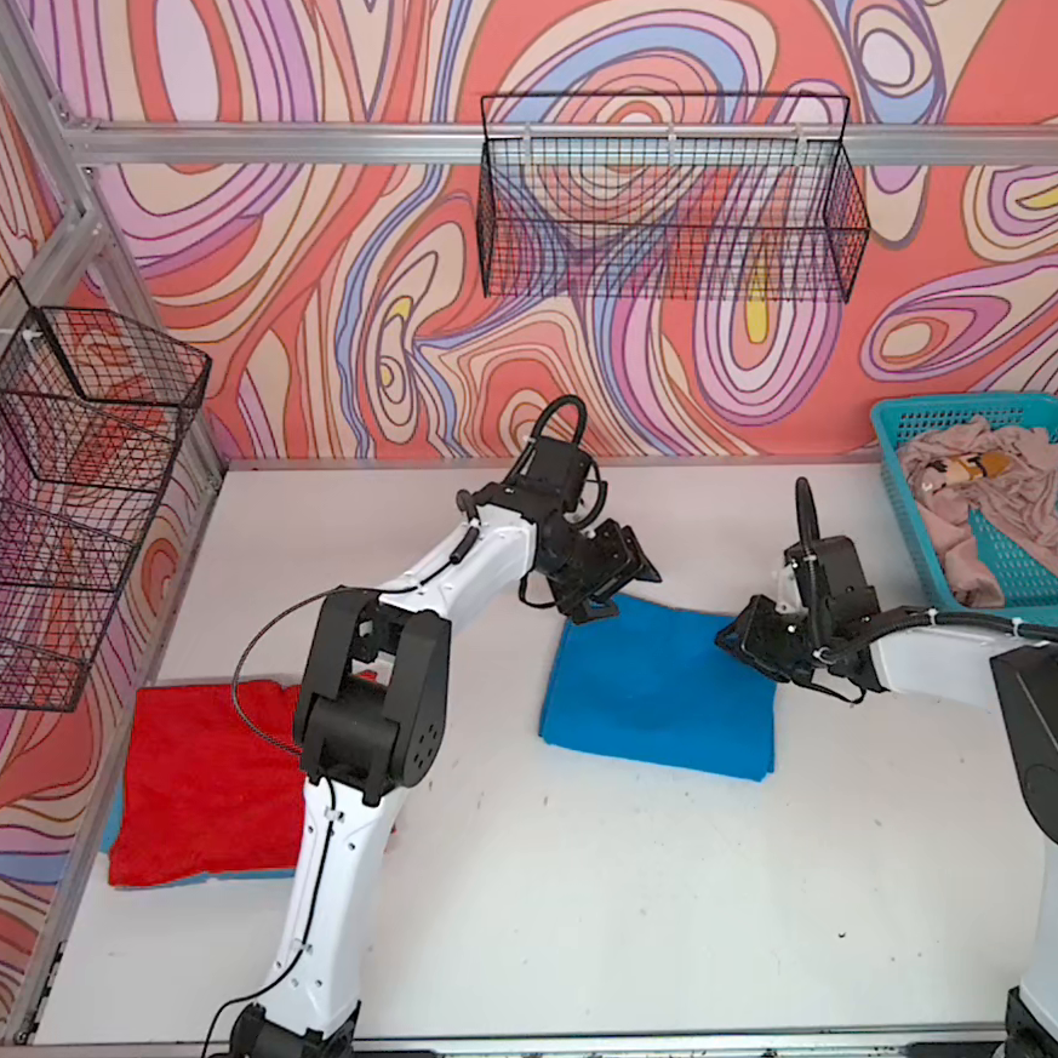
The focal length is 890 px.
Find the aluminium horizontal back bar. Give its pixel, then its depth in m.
(87, 146), 0.907 m
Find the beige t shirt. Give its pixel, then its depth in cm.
(1011, 476), 117.7 cm
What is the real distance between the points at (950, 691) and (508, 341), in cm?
70.8
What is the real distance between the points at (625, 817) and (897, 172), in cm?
76.2
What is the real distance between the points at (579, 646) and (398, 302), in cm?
47.9
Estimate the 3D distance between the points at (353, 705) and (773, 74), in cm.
74.5
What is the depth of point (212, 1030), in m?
0.698
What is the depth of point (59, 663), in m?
0.655
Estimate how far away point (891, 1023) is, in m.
0.810
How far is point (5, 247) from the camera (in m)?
0.852
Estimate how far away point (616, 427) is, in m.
1.248
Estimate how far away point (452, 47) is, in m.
0.884
